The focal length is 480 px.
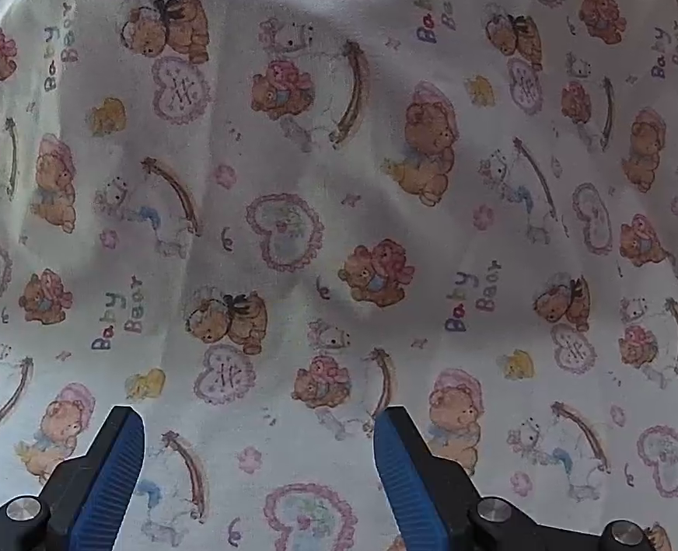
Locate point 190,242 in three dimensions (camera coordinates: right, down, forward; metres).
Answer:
(-0.066, -0.015, 0.207)

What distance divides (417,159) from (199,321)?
120 millimetres

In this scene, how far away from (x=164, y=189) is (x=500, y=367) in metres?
0.169

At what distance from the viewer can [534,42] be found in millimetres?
209

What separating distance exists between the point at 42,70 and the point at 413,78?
0.527 feet

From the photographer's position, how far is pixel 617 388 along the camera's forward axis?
7.85 inches

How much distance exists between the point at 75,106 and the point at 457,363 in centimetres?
20.2

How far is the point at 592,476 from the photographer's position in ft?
0.558

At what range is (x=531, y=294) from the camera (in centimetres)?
21.6

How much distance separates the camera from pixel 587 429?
0.185 meters

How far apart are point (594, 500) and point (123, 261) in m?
0.237

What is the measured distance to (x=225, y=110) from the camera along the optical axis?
17.8cm

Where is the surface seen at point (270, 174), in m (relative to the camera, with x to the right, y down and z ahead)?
(-0.027, -0.042, 0.193)

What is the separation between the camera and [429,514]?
0.072 meters

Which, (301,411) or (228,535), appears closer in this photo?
(228,535)

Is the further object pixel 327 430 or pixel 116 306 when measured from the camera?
pixel 116 306

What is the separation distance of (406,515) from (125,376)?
0.504 feet

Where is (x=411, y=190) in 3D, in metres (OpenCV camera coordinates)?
(0.030, -0.034, 0.189)

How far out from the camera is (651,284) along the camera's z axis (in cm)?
22.3

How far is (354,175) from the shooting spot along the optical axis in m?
0.189

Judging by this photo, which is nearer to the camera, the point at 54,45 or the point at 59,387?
the point at 54,45
